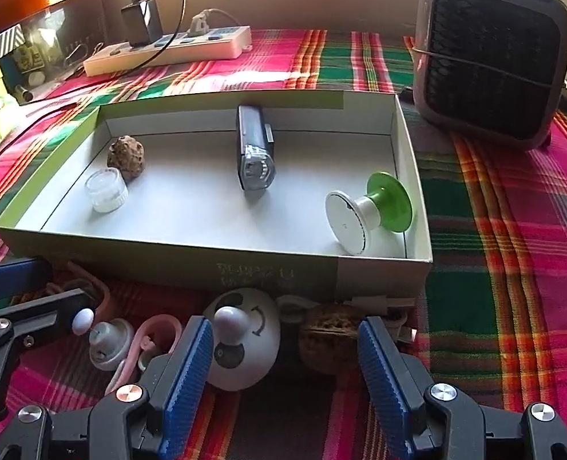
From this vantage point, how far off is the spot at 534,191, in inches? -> Maybe 7.9 in.
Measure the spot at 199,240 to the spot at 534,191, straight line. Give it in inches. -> Close to 8.8 in.
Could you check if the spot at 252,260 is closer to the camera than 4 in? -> No.
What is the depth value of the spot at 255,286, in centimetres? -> That's 15.2 cm.
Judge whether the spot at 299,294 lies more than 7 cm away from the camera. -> Yes.
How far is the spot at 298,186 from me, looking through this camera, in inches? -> I'd say 8.4 in.
